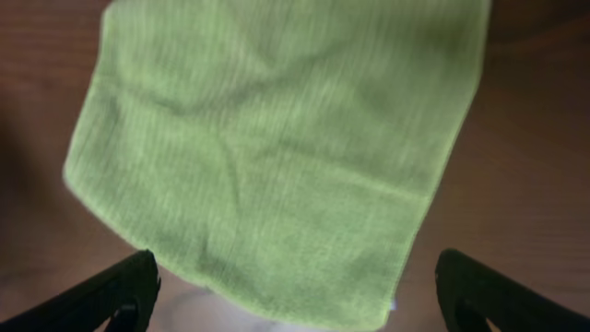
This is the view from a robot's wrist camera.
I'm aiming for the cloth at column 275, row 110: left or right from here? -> Left.
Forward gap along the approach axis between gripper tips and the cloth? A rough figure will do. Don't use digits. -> Seventeen centimetres.
